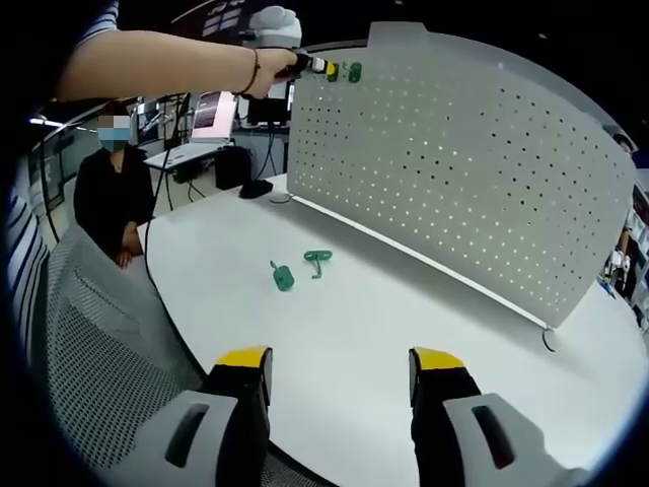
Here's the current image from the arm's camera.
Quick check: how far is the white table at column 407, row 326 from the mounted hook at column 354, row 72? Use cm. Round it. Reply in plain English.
I get 43 centimeters.
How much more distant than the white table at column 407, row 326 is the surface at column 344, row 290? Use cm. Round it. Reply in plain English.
About 4 centimeters further away.
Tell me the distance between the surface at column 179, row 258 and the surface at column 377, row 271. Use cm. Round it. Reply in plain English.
Roughly 34 centimeters.
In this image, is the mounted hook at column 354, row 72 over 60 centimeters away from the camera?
no
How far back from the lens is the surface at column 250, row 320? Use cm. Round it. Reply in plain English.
Depth: 24 centimeters.
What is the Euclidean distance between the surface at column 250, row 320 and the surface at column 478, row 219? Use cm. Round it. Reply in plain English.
Approximately 36 centimeters.
